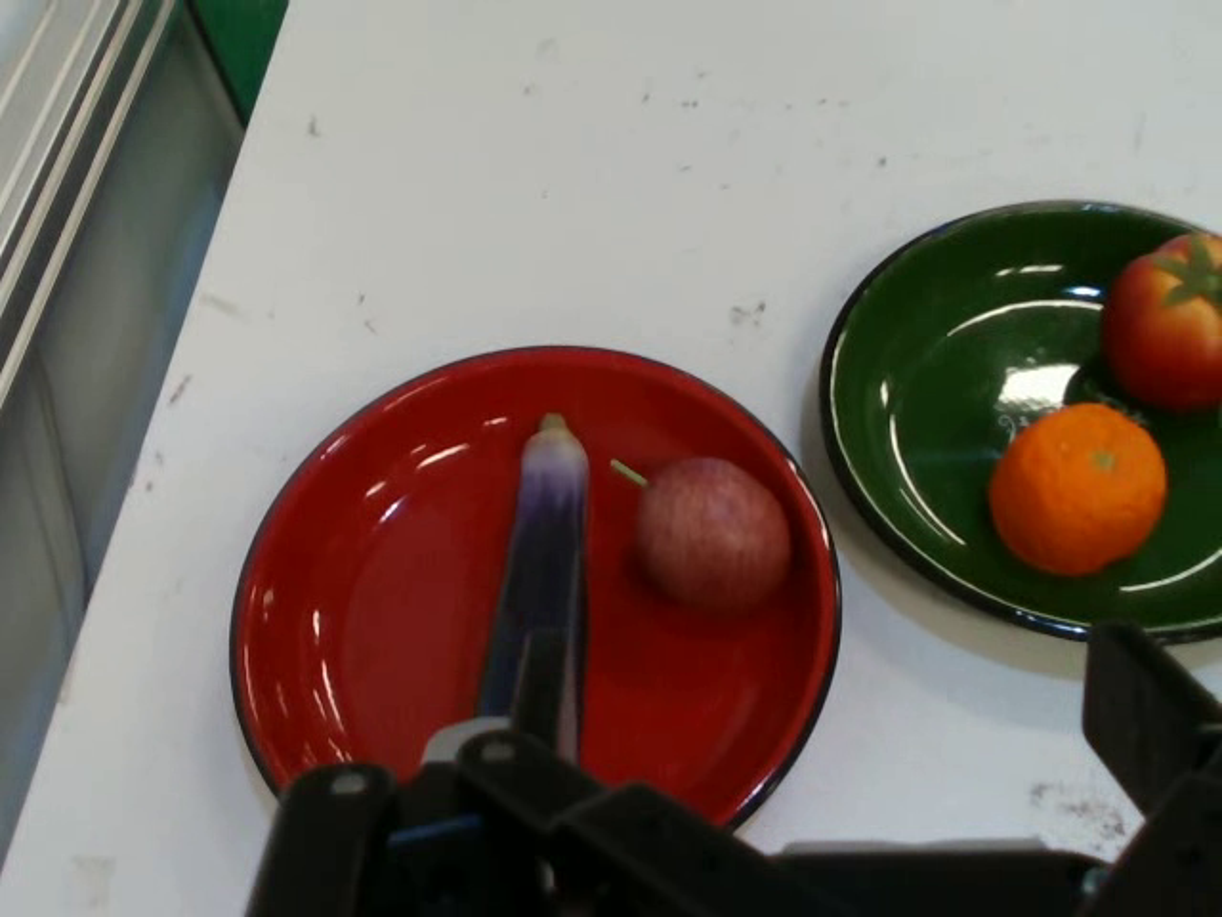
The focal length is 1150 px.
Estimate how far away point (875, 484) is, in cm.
49.2
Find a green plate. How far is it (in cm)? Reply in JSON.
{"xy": [917, 411], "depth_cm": 52.7}
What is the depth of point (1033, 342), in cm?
54.2
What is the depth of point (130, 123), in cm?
83.7
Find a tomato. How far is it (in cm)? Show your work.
Location: (1167, 321)
Endpoints: (1161, 245), (1161, 407)
Size in pixels = 407 - 245 = 162 px
Actual size ≈ 6.9 cm
Distance = focal length × actual size / size in pixels = 1150 × 6.9 / 162 = 49.0 cm
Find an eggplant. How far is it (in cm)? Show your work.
Location: (541, 575)
Endpoints: (504, 586), (586, 590)
Size in pixels = √((586 - 504)² + (590 - 586)²) = 82 px
Actual size ≈ 3.3 cm
Distance = focal length × actual size / size in pixels = 1150 × 3.3 / 82 = 46.3 cm
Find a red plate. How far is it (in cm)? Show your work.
Location: (361, 612)
Endpoints: (249, 557), (838, 599)
Size in pixels = √((838 - 249)² + (599 - 557)²) = 590 px
Actual size ≈ 24.1 cm
Distance = focal length × actual size / size in pixels = 1150 × 24.1 / 590 = 47.0 cm
